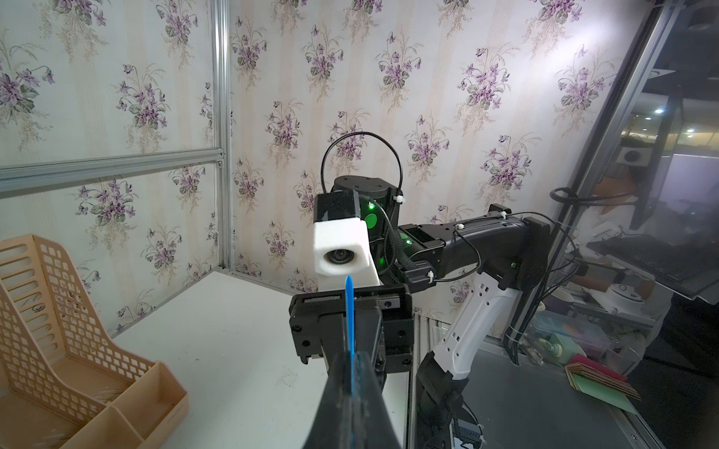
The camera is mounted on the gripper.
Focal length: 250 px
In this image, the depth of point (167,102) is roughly 66.1 cm.
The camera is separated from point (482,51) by 63.0 cm.
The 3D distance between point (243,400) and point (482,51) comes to 93.8 cm.
